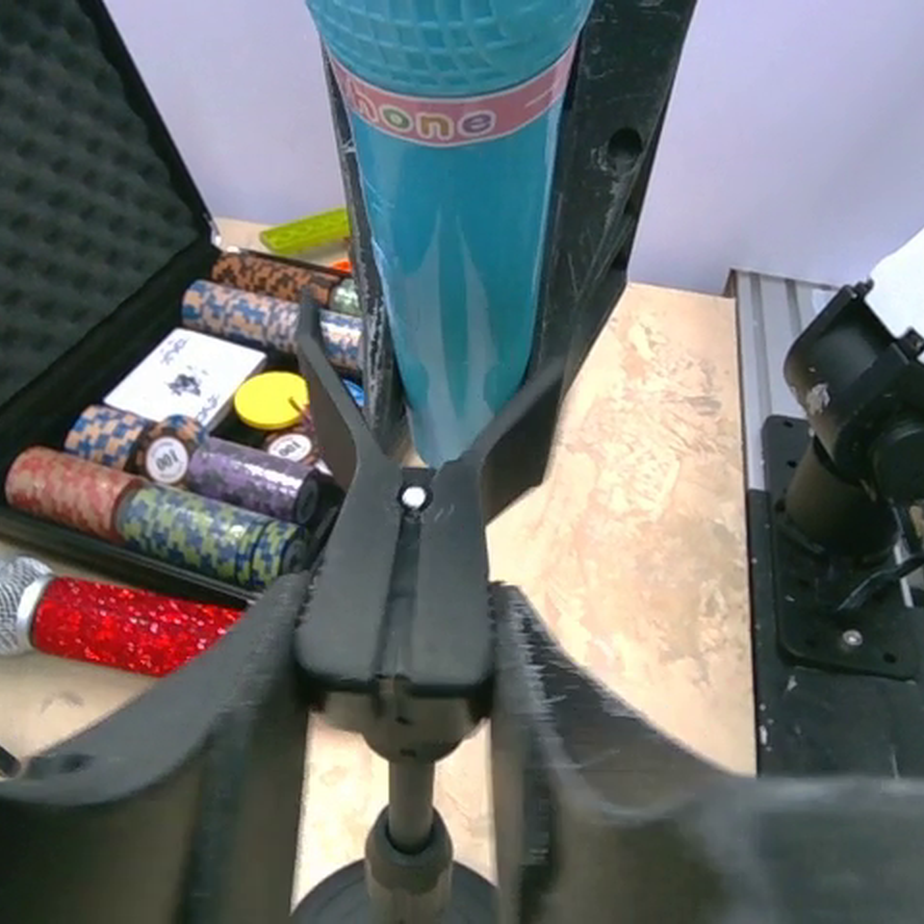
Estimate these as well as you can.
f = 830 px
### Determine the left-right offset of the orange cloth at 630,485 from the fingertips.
I can't spot any orange cloth.

### left or right of the gripper, the red-glitter microphone at 99,618?
It's left for the red-glitter microphone at 99,618.

